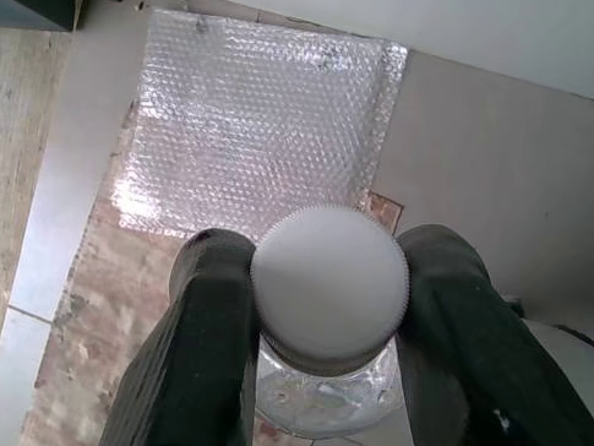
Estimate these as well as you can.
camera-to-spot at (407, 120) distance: 60.4 cm
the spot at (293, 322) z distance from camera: 7.9 cm
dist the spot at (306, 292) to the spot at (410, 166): 55.0 cm
